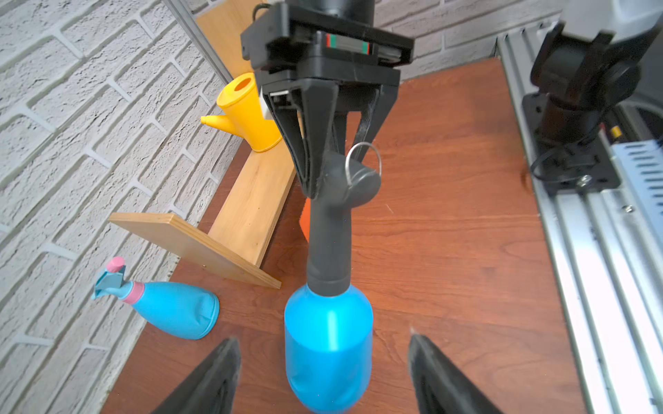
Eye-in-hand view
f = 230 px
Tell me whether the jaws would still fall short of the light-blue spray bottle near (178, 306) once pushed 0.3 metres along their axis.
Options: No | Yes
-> No
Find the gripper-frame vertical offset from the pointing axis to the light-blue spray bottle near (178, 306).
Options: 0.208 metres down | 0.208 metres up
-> 0.208 metres down
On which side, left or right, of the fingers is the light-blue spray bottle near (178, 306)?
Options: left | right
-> left
